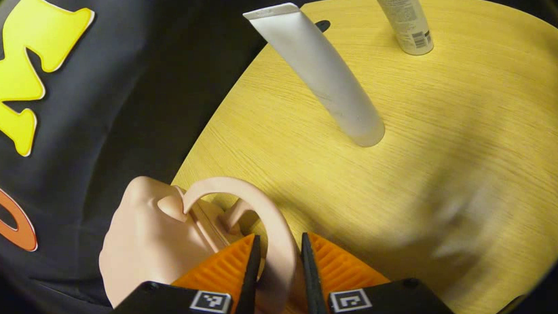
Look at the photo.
If I drew a straight line from the spot at pixel 231,68 to the wooden table located at 462,122, how long would it be? Round it. Reply in plain English.

That's roughly 41 cm.

i need the depth for the wooden table located at 462,122
Round it. Reply in plain English.

That's 16 cm.

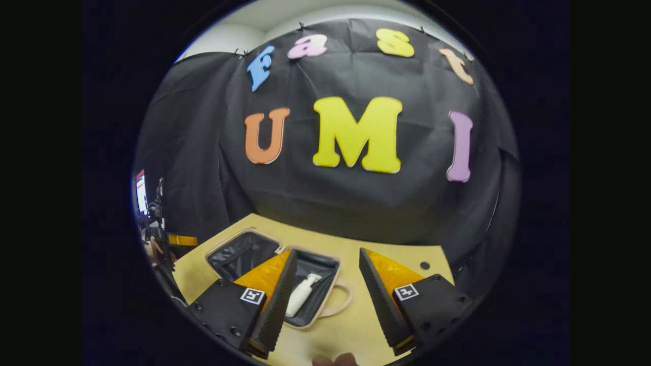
If I drew a straight line from the pump bottle located at 300,296 to the spot at pixel 328,105, how long would it be? Round it. Reply in plain English.

That's roughly 81 cm.

i need the depth for the counter located at 380,248
Round it. Reply in plain English.

That's 68 cm.

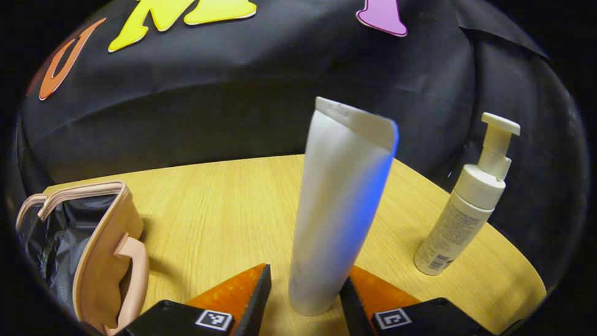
If I drew a straight line from the tall white squeeze tube located at 339,205 to the white pump bottle located at 468,205, how long would it be? Round it. Reply in plain English.

That's roughly 12 cm.

i need the depth for the white pump bottle located at 468,205
Round it. Reply in plain English.

That's 10 cm.

